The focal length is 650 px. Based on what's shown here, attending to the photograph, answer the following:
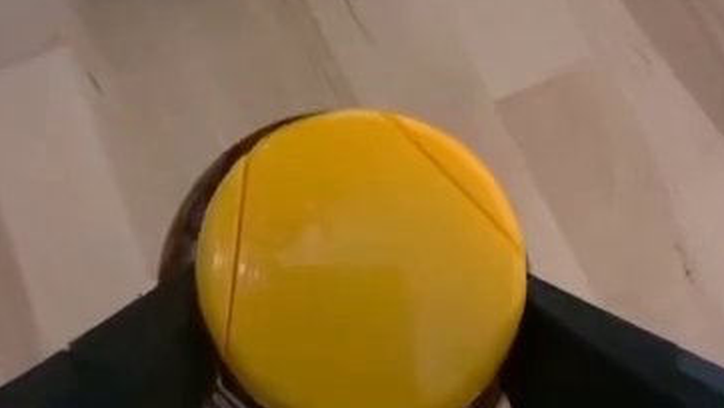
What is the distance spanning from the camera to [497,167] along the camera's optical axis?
243 mm

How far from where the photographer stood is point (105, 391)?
63 millimetres

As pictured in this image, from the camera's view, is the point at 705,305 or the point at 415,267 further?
the point at 705,305

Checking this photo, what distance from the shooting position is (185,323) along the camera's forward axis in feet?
0.278

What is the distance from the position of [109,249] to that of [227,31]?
0.093 metres

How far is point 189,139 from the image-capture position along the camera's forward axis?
0.234m

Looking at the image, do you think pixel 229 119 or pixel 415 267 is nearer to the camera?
pixel 415 267

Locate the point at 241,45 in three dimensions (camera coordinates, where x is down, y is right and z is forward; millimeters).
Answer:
(-61, -47, 244)

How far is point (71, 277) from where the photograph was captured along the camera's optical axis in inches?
8.59

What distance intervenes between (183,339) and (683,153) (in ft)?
0.731

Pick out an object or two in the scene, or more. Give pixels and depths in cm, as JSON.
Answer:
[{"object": "yellow cap", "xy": [357, 293], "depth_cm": 9.1}]

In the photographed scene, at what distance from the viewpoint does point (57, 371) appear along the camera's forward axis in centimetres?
6.7

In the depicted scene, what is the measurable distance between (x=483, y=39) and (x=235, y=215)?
0.610 feet

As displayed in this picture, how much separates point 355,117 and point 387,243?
0.79 inches

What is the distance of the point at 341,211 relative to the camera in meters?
0.093

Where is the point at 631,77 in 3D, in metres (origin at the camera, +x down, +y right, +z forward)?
(-0.049, 0.102, 0.257)

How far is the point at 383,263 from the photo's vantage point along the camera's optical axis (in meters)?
0.092
